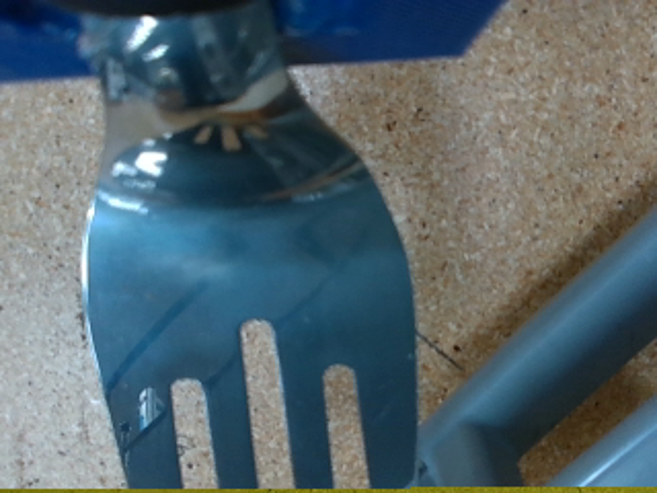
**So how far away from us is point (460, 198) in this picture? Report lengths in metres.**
0.16 metres

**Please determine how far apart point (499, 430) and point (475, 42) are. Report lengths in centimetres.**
9 centimetres

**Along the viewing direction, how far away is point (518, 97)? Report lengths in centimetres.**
15 centimetres

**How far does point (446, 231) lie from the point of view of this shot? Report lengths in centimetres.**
16 centimetres

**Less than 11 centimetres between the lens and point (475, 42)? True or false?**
false

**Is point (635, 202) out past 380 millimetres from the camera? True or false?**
false

